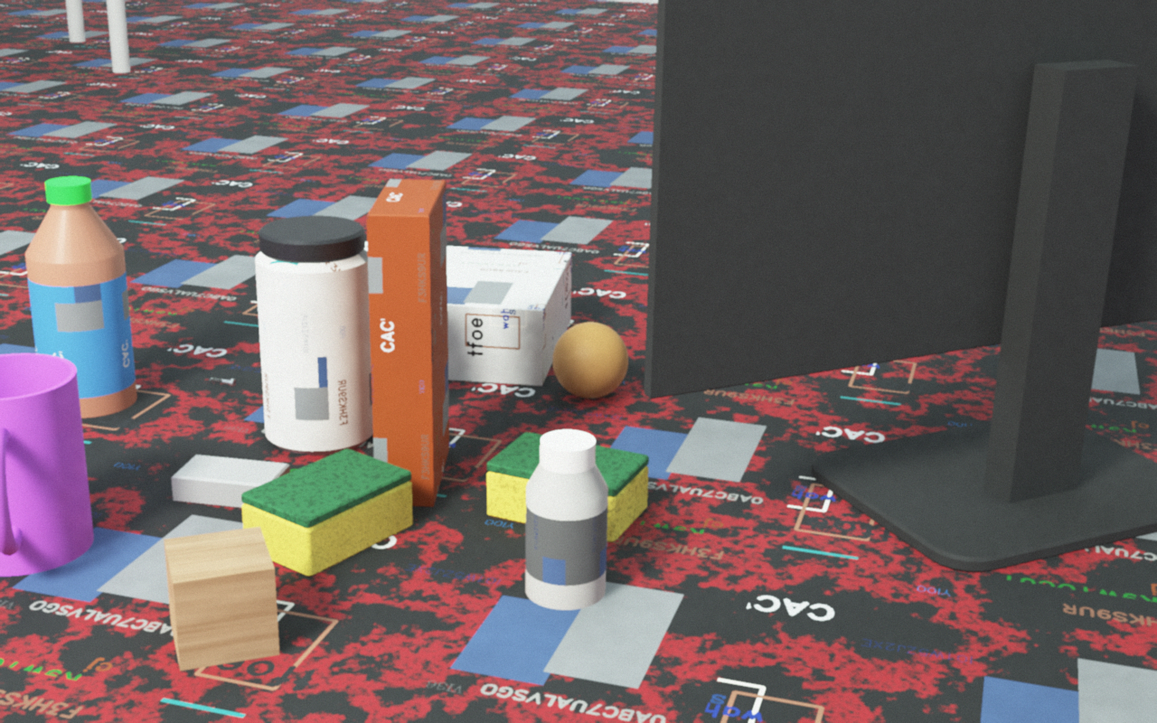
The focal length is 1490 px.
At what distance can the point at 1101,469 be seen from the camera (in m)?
0.987

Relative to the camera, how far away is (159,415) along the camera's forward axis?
1.072m

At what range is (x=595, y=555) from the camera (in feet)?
2.672

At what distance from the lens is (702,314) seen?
2.697 ft

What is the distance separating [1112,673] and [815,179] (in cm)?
30.4

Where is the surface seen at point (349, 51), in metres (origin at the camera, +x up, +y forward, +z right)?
(0.570, 2.735, -0.421)

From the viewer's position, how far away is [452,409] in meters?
1.092

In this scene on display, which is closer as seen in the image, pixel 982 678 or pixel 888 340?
pixel 982 678

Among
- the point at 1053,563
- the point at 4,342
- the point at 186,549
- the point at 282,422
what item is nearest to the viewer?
the point at 186,549

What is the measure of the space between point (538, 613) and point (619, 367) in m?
0.315

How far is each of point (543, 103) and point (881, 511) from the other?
145.3 centimetres

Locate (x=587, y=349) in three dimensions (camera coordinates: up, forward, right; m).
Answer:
(0.009, 1.086, 0.006)

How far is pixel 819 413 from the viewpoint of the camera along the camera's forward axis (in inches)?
43.24

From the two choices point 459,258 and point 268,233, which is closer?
point 268,233

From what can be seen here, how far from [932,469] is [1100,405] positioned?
0.715 ft

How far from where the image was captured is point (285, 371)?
0.985 metres

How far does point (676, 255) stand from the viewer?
0.802 meters
